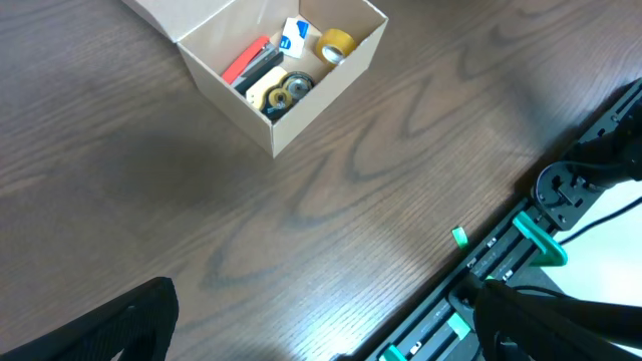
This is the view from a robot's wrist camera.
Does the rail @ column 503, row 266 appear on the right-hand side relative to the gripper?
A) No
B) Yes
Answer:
B
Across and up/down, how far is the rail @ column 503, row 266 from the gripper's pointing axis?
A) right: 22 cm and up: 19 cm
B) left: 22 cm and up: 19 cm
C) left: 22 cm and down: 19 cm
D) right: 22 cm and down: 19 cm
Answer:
D
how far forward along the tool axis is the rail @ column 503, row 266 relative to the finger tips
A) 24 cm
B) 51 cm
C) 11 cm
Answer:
A
